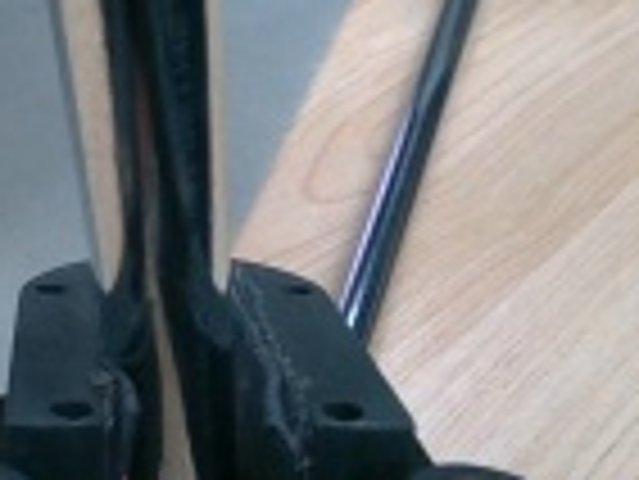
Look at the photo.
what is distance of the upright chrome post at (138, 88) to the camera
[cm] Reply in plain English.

I'd say 7.3 centimetres.

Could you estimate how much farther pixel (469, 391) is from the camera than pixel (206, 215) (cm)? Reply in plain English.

The gap is 10.9 centimetres.

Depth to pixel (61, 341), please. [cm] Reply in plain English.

I'd estimate 8.7 centimetres.

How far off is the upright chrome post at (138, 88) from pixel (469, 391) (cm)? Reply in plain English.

My estimate is 12.8 centimetres.

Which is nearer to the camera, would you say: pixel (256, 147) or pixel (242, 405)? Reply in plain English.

The nearer one is pixel (242, 405).

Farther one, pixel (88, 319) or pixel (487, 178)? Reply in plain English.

Pixel (487, 178).

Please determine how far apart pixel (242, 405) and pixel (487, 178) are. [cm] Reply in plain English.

Roughly 15.8 centimetres.

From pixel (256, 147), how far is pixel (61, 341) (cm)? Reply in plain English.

About 15.7 centimetres apart.

